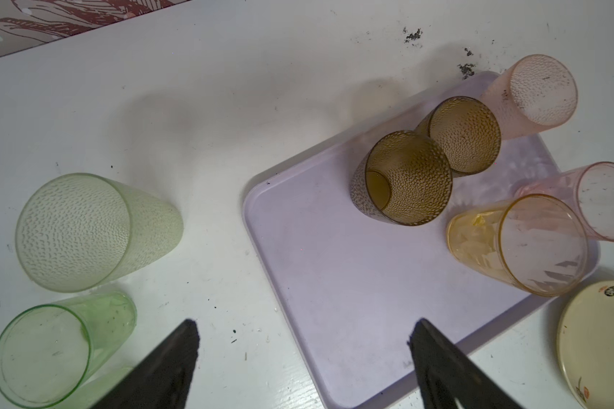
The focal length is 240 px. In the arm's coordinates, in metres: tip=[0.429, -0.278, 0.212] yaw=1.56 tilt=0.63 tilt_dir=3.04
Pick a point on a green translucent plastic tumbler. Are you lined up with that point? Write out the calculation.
Green translucent plastic tumbler: at (56, 344)
Spot straight below the gripper: (290, 267)
Gap right in the picture ≈ -0.229 m
Gap up in the picture ≈ -0.063 m
Picture right, in the arm's axes = (cos(yaw), sin(yaw)) = (cos(1.56), sin(1.56)) = (0.011, 1.000)
Picture up, in the arm's axes = (-sin(yaw), cos(yaw)) = (-1.000, 0.011)
Move = gap right × picture right + gap up × picture up = -0.229 × (0.011, 1.000) + (-0.063) × (-1.000, 0.011) = (0.060, -0.230) m
Goal = tip + move = (0.429, -0.278) + (0.060, -0.230) = (0.489, -0.508) m
Distance to move = √(0.060² + (-0.230)²) = 0.238 m
Lined up (within 0.02 m)? 0.238 ≥ 0.02, so no
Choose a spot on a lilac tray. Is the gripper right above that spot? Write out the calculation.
Lilac tray: at (359, 274)
Spot straight below the gripper: (290, 267)
Gap right in the picture ≈ 0.081 m
Gap up in the picture ≈ -0.009 m
Picture right, in the arm's axes = (cos(yaw), sin(yaw)) = (cos(1.56), sin(1.56)) = (0.011, 1.000)
Picture up, in the arm's axes = (-sin(yaw), cos(yaw)) = (-1.000, 0.011)
Move = gap right × picture right + gap up × picture up = 0.081 × (0.011, 1.000) + (-0.009) × (-1.000, 0.011) = (0.010, 0.081) m
Goal = tip + move = (0.429, -0.278) + (0.010, 0.081) = (0.439, -0.197) m
Distance to move = √(0.010² + 0.081²) = 0.082 m
Lined up (within 0.02 m)? 0.082 ≥ 0.02, so no
